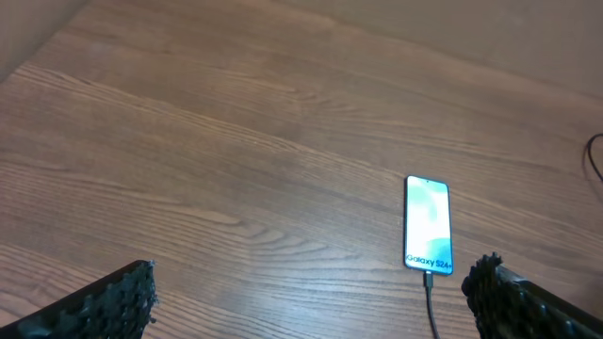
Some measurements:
Give me the depth of pixel (379,170). about 53.4 centimeters
Give me the depth of pixel (484,146). about 59.8 centimeters
Give me the depth of pixel (31,26). about 54.5 centimeters
Give me the depth of pixel (136,298). about 8.2 centimeters
Give me the depth of pixel (185,312). about 38.8 centimeters
